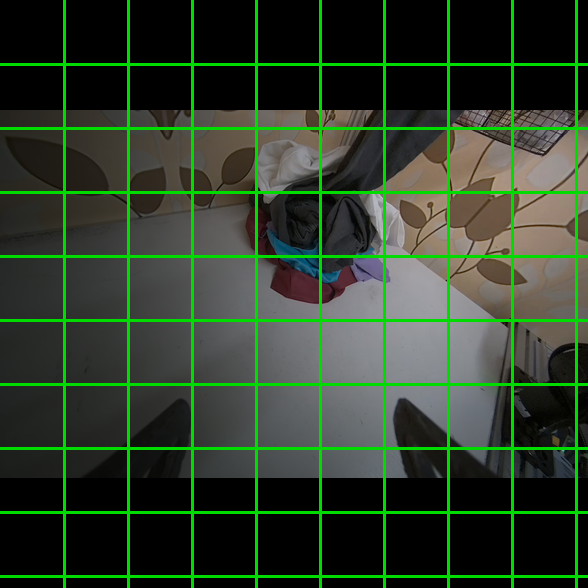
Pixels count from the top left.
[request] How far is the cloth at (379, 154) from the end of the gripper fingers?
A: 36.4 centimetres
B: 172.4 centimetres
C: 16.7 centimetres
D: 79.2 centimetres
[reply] A
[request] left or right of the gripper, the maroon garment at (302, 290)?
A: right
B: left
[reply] A
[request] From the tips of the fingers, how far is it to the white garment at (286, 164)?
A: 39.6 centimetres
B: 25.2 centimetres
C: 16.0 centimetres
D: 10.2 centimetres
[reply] A
